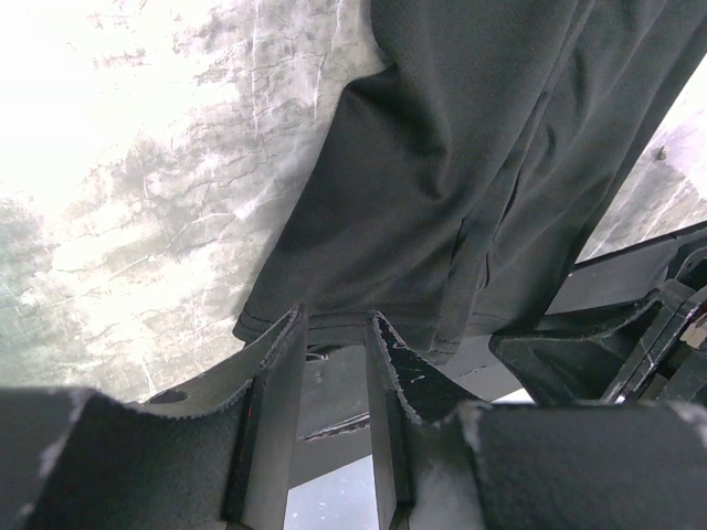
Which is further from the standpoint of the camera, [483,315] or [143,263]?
[483,315]

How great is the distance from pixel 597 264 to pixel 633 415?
12.36 inches

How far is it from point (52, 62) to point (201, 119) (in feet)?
0.143

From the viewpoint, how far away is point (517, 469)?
30mm

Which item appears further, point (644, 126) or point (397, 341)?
point (644, 126)

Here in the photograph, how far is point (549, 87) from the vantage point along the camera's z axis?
7.27 inches

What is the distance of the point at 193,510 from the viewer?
57mm

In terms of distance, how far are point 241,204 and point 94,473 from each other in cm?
14.6

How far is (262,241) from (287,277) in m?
0.020

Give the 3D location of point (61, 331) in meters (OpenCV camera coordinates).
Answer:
(-0.117, 0.026, 0.173)

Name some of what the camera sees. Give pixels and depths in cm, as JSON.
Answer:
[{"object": "shirt", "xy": [465, 166], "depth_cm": 18.8}]

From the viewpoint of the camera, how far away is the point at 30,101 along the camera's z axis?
127mm

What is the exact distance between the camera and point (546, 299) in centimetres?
28.4

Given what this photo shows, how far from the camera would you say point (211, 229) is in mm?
174

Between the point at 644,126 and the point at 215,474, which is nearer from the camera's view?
the point at 215,474

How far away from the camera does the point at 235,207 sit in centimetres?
17.3

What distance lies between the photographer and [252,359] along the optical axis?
9.7 cm

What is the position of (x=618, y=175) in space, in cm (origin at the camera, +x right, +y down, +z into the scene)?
(15.7, -5.5, 25.3)
